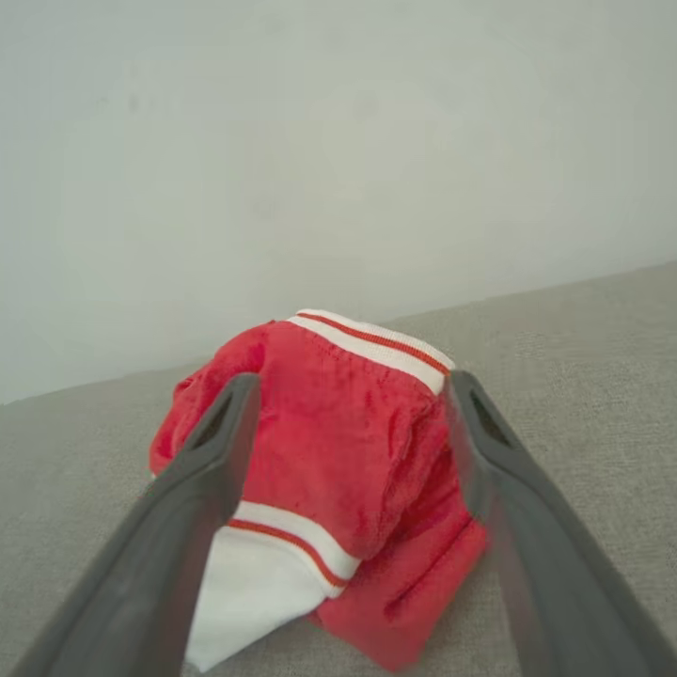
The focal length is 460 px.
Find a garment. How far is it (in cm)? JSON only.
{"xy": [350, 543], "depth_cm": 15.3}
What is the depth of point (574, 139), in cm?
48.3
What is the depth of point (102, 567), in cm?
6.3
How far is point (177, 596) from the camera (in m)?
0.066
